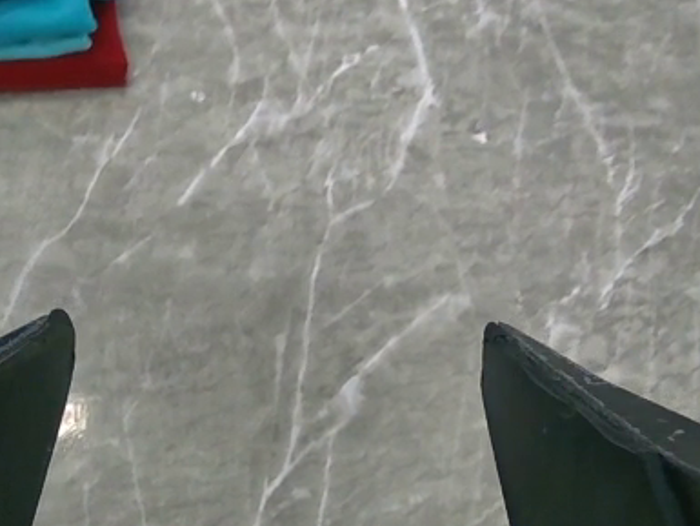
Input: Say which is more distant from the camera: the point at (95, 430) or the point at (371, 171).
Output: the point at (371, 171)
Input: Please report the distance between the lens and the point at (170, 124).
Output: 37.6 centimeters
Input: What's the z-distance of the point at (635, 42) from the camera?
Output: 53.2 centimeters
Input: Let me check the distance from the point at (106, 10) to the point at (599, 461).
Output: 34.3 centimeters
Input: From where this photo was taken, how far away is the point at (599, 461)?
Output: 9.2 centimeters
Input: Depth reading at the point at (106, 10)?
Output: 35.5 centimeters
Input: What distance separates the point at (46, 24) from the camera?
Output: 30.8 centimeters
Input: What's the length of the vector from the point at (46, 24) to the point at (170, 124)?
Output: 8.5 centimeters
